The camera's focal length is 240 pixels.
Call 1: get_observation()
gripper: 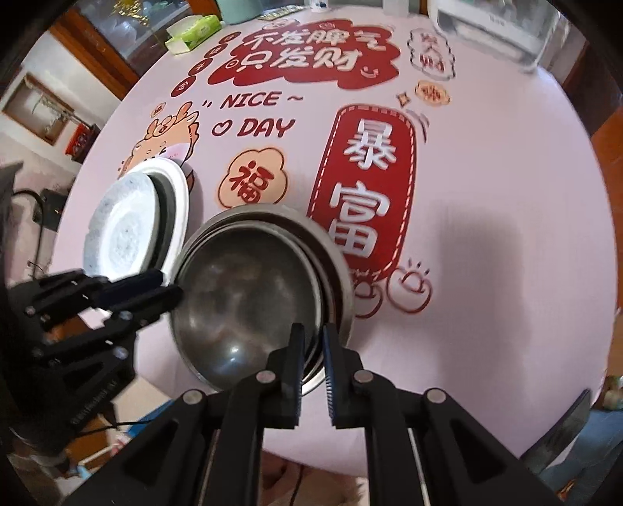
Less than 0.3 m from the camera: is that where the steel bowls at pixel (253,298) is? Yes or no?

Yes

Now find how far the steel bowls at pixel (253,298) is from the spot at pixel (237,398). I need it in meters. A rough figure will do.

0.09 m or so.

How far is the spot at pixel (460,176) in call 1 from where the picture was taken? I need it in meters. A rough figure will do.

Roughly 0.20 m.

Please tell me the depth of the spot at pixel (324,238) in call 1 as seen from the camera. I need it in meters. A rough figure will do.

It's about 0.16 m away.

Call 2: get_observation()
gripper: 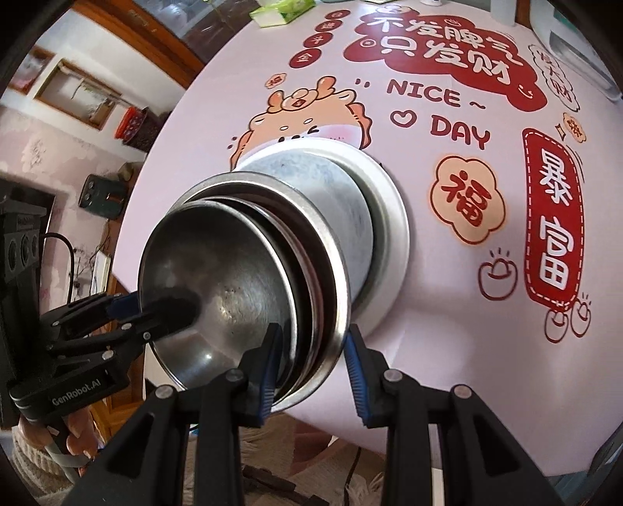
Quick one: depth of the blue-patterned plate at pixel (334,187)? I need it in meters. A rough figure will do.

0.20 m from the camera.

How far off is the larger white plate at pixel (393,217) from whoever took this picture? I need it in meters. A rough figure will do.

Close to 0.19 m.

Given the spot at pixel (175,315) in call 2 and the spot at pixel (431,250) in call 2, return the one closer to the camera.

The spot at pixel (175,315) in call 2.

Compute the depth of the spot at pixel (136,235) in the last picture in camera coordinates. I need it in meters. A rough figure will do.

Approximately 0.35 m.

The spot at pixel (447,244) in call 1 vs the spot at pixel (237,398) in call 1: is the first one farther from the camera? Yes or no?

Yes

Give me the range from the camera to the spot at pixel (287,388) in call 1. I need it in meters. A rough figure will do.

Maybe 0.07 m.

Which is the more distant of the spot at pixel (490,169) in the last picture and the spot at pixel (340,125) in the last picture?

That's the spot at pixel (340,125) in the last picture.

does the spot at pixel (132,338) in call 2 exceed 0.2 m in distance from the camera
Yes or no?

No

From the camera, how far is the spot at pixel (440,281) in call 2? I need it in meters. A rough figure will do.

Close to 0.18 m.

